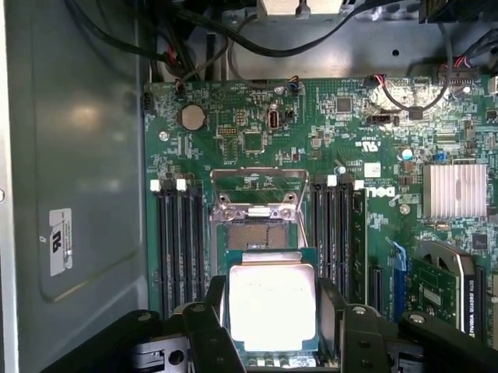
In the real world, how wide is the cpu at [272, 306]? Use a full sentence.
Side to side, the width of the cpu at [272, 306] is about 0.038 m.
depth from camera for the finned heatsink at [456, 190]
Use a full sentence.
In this image, the depth of the finned heatsink at [456, 190] is roughly 0.238 m.
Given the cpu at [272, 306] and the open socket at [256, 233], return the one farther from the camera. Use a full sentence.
Of the cpu at [272, 306] and the open socket at [256, 233], the one sitting further away is the open socket.
